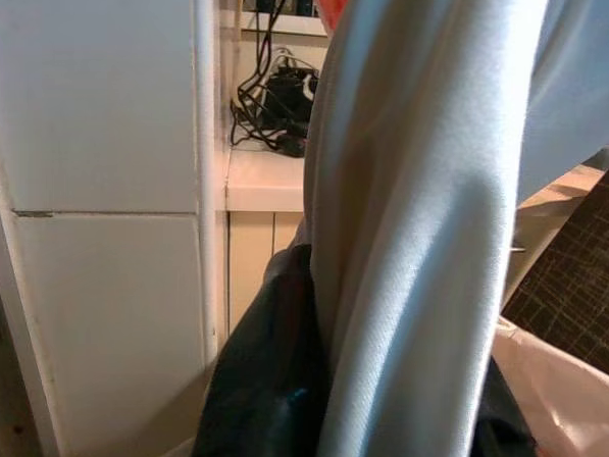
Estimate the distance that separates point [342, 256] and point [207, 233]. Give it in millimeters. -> approx. 249 mm
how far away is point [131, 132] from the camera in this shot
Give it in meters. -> approx. 0.262 m
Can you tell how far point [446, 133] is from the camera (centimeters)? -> approx. 6.2 cm
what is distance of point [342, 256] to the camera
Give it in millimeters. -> approx. 66 mm
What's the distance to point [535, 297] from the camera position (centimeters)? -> approx. 60.2 cm
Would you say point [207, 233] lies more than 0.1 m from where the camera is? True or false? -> true
